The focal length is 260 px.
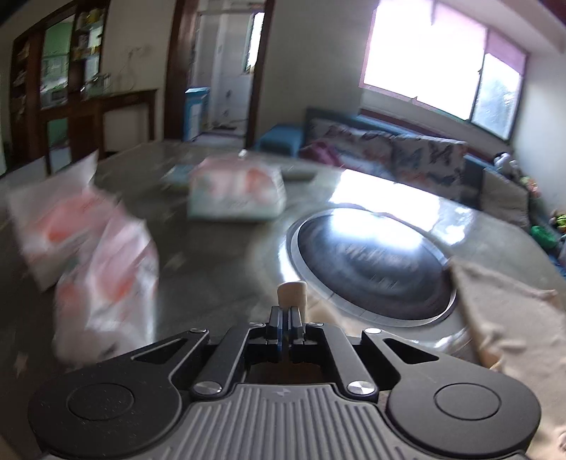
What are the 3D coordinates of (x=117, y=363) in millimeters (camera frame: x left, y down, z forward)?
(49, 34, 61)

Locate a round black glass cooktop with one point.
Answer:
(375, 262)

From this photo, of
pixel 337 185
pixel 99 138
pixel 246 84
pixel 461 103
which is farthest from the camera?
pixel 246 84

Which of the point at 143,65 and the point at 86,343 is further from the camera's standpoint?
the point at 143,65

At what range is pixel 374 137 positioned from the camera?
5.416ft

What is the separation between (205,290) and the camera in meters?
0.233

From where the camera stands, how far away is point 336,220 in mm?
387

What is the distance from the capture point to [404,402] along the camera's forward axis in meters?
0.051

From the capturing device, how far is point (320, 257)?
0.308 meters

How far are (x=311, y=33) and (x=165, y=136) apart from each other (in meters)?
1.540

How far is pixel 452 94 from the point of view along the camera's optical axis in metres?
2.068

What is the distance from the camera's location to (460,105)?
211.4 cm

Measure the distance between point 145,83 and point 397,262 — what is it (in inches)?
97.19

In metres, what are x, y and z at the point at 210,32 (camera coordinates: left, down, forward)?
(1.112, -3.254, 2.852)

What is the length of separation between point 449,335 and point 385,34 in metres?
2.921

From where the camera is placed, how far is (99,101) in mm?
1209

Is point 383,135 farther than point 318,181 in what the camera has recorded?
Yes

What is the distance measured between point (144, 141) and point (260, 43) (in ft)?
4.387
